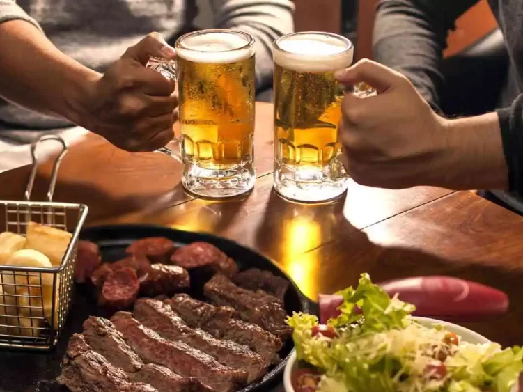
Operator: How long is the sliced sausage at (204, 259) physically in cm? Format: JSON
Robot: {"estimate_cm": 5.8}
Operator: Report the point-to-point distance between the wire mesh basket at (19, 287) and the beer mug at (308, 115). (Unit: cm) Format: JSON
Robot: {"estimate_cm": 33.9}
Operator: How much does the beer mug at (308, 115) measure along its longest side in cm? Format: JSON
Robot: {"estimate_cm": 16.5}
